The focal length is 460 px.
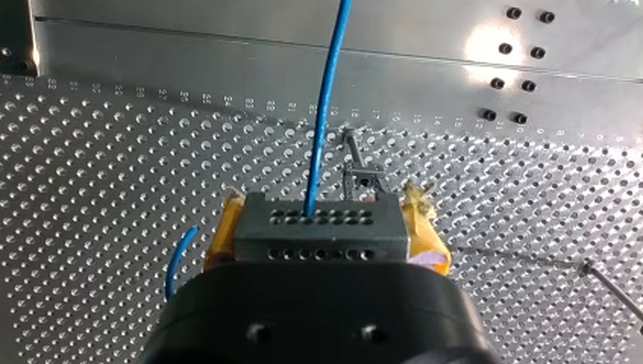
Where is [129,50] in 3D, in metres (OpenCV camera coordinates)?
(-0.184, -0.137, 0.435)

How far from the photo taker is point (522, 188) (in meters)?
0.496

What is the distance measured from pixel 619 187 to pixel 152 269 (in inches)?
20.79

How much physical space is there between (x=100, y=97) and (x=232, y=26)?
150 mm

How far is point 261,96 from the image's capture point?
0.451m

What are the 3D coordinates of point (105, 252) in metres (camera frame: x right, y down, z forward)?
(-0.245, 0.065, 0.516)

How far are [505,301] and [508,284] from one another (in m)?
0.023

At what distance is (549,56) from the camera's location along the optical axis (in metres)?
0.441

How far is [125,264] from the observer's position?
1.726 feet

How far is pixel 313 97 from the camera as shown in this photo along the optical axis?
1.479ft

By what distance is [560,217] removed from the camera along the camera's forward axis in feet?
1.678

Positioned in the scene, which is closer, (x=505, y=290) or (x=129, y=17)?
(x=129, y=17)

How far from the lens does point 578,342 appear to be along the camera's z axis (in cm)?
58.9

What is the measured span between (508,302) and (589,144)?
0.209m

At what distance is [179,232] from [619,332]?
1.838 ft

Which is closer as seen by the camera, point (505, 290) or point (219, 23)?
point (219, 23)

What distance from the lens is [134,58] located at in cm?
43.8

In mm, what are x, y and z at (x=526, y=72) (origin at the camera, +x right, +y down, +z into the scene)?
(200, -121, 451)

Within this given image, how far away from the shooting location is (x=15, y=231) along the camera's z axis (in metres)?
0.508

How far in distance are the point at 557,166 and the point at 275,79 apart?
30.8 centimetres
